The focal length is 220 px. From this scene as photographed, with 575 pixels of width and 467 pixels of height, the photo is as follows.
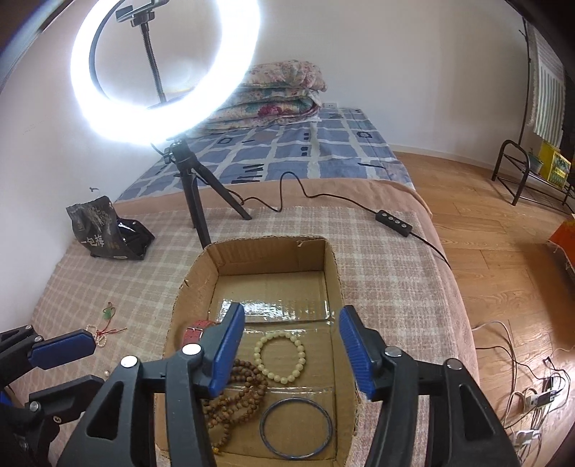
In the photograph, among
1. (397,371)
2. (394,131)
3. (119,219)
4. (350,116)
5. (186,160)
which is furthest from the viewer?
(394,131)

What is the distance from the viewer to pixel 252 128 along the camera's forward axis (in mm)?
946

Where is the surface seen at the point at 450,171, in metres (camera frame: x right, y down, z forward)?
(1.126, -0.546, 1.163)

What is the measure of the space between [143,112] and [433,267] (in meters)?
0.461

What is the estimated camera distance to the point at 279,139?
78.0 cm

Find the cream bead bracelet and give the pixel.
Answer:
[281, 356]

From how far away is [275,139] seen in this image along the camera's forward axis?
0.779 m

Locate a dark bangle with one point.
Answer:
(295, 428)

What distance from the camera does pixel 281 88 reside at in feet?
2.595

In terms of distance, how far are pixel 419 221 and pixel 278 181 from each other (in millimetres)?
318

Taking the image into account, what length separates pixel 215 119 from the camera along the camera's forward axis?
0.905m

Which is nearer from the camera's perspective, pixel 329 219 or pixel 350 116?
pixel 329 219

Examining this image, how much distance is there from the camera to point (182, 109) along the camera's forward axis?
0.201m

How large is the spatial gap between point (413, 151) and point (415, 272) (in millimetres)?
1504

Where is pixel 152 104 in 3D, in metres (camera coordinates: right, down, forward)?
(-0.654, -0.696, 0.736)

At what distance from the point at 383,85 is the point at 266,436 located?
1672mm

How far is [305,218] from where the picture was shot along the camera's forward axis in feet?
1.286

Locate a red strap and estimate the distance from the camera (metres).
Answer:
[194,329], 0.200 metres

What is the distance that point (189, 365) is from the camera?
2.51 inches

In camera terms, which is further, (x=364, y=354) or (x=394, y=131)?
(x=394, y=131)
